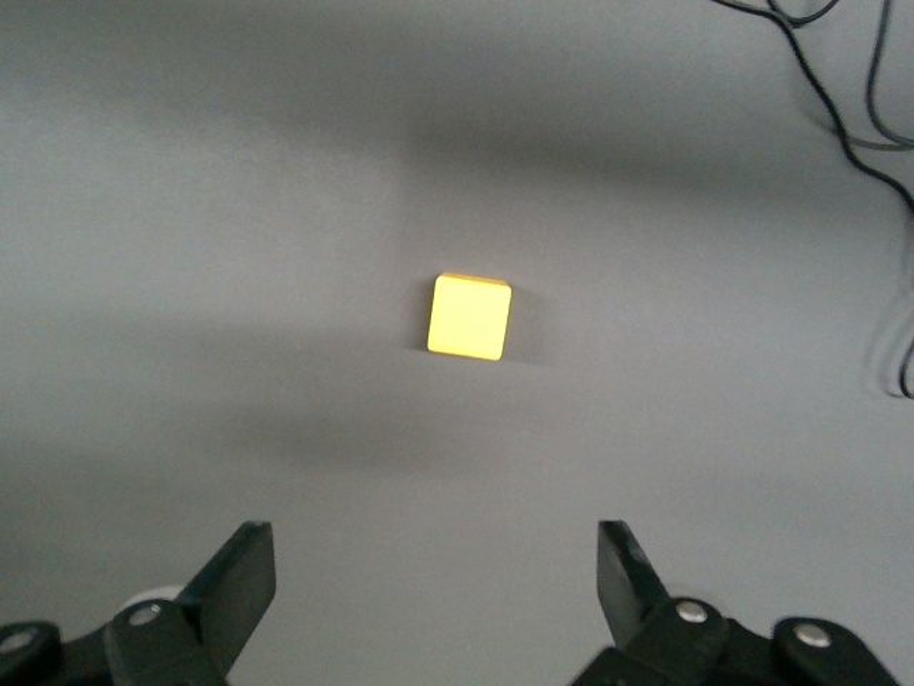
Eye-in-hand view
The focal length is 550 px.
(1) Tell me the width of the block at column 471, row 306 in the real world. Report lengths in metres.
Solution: 0.050
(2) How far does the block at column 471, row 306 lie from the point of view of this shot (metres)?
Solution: 0.368
